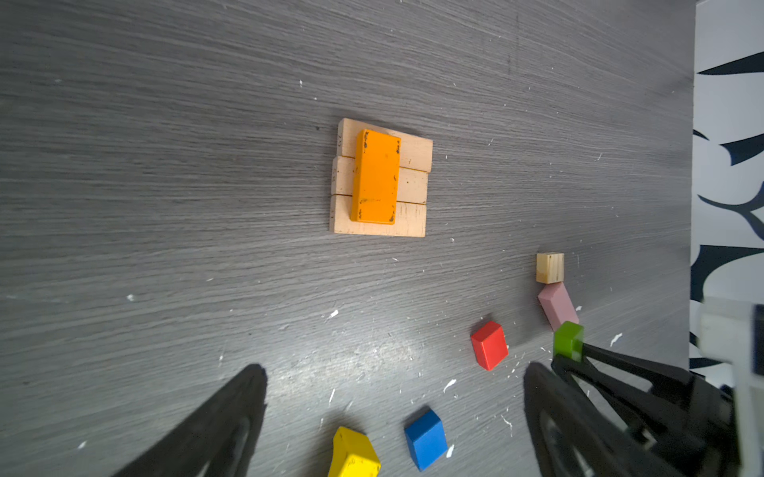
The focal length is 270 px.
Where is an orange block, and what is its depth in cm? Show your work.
Pixel: (378, 154)
Endpoints: (354, 174), (397, 178)
Apparent span = sqrt((397 - 354)^2 + (178 - 174)^2) = 43 px
Actual span: about 3.0 cm
Depth = focal length * actual span / apparent span = 270 * 3.0 / 43 = 18.8 cm
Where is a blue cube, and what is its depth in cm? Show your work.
Pixel: (425, 434)
Endpoints: (410, 452), (443, 427)
Apparent span = sqrt((443 - 410)^2 + (452 - 427)^2) = 41 px
Actual span: about 3.3 cm
Depth = focal length * actual span / apparent span = 270 * 3.3 / 41 = 21.7 cm
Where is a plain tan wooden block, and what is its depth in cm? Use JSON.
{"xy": [415, 146], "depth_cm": 21.0}
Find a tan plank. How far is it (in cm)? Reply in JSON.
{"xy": [412, 212], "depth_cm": 21.0}
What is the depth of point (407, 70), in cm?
22.3
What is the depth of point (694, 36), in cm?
53.8
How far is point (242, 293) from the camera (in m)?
0.171
